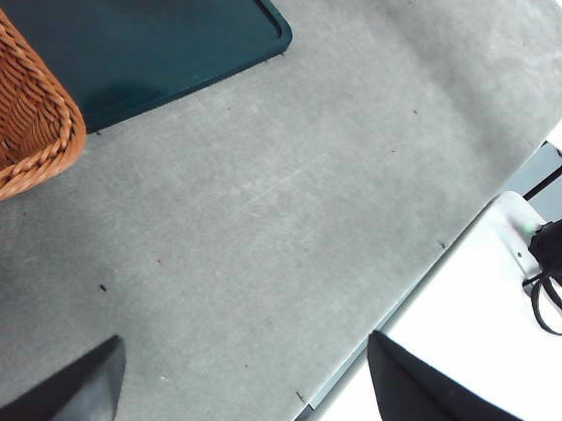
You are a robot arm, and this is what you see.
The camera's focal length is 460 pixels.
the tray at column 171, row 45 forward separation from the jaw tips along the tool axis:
337 millimetres
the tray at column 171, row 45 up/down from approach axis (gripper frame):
up 88 millimetres
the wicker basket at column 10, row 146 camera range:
307 millimetres
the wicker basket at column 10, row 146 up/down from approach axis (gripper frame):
up 20 millimetres
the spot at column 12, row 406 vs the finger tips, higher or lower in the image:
lower
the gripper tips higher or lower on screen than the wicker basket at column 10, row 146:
lower
